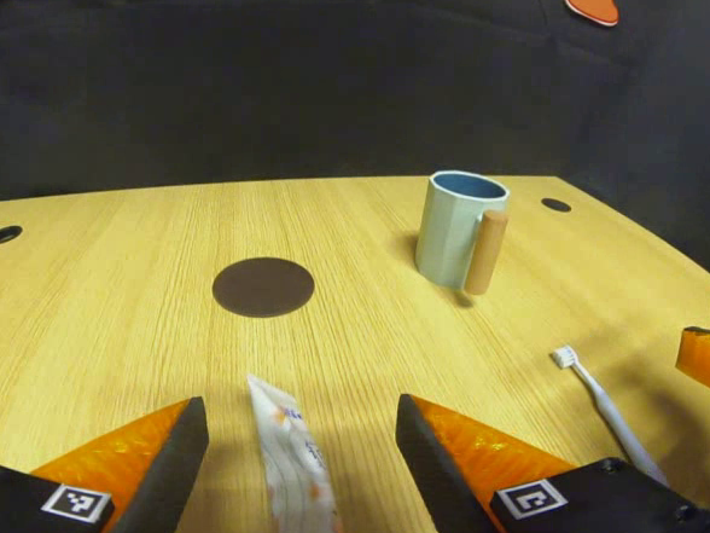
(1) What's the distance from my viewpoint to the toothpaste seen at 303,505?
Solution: about 171mm
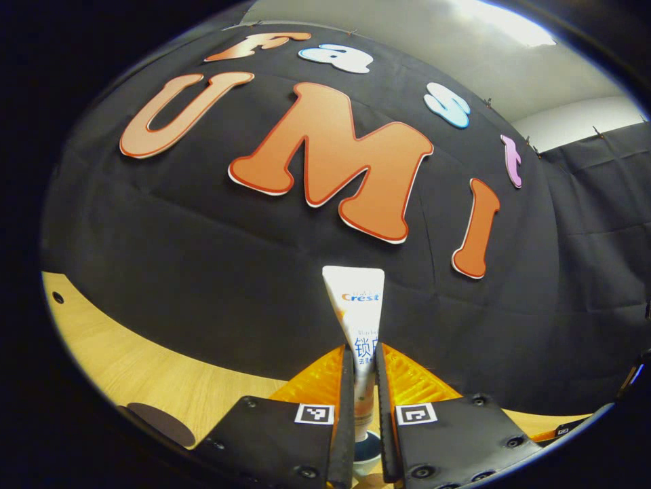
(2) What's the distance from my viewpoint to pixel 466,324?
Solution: about 482mm
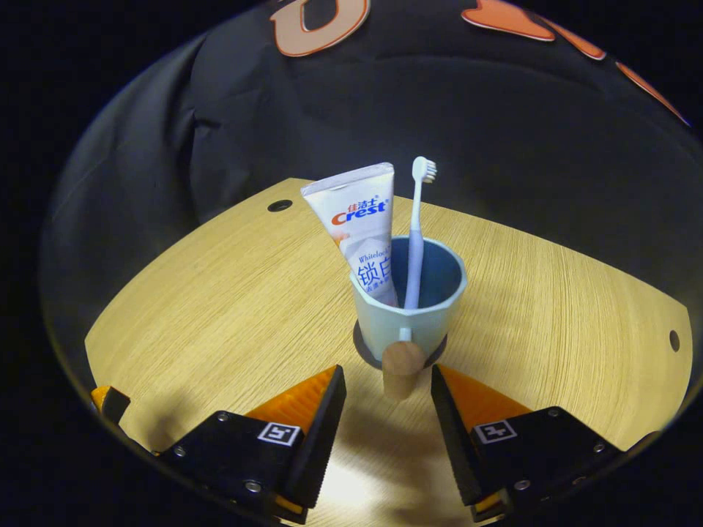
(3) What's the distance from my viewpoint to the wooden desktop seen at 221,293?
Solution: about 224mm
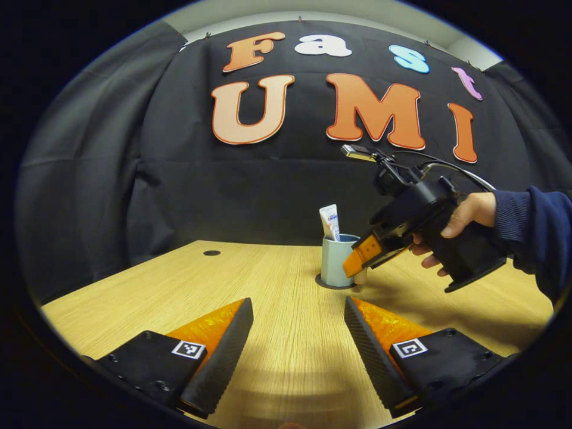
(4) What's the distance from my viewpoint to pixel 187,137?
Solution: about 630mm
